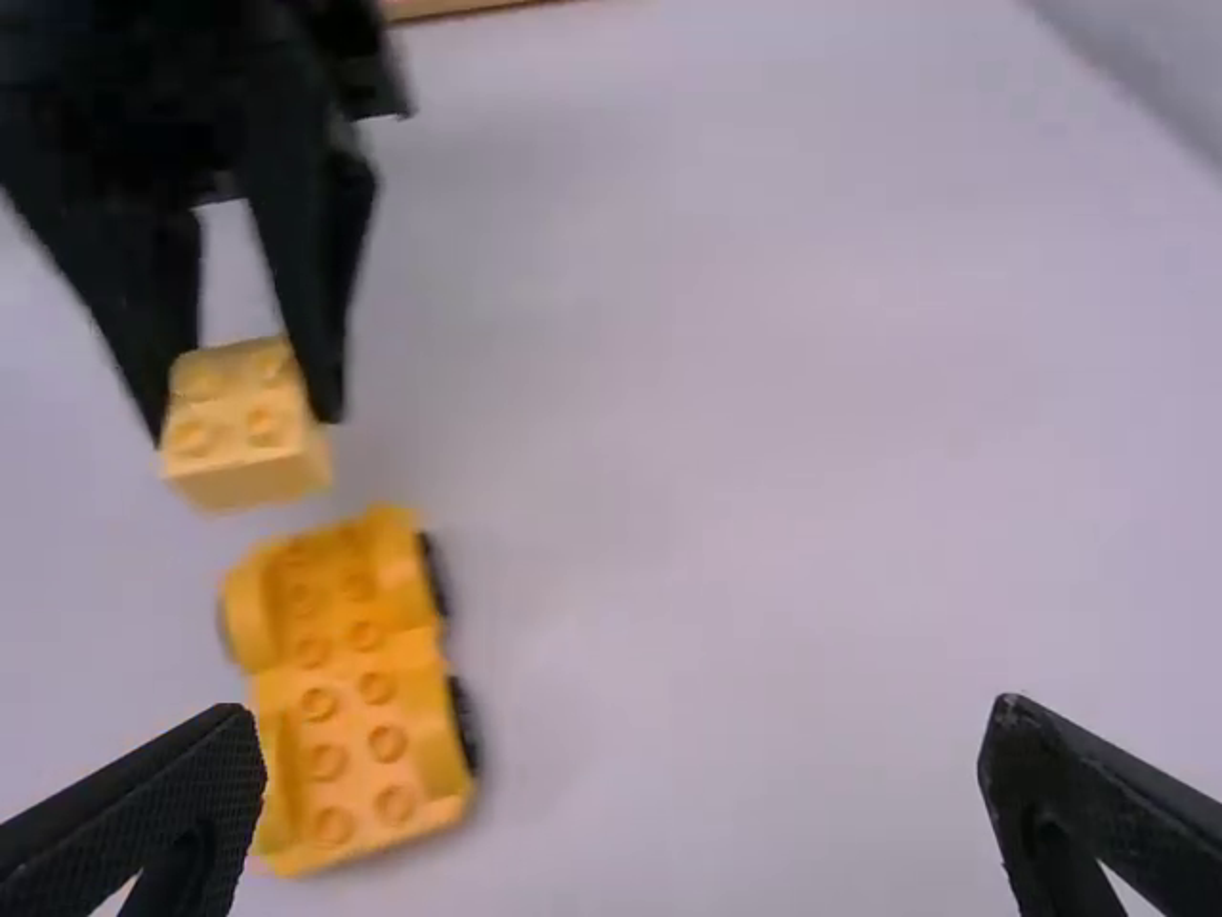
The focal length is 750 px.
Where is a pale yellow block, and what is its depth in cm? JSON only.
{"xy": [243, 444], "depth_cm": 16.8}
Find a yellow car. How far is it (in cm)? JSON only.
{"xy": [333, 612], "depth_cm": 21.6}
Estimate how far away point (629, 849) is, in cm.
20.2
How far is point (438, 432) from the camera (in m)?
0.28
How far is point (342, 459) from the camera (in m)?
0.27
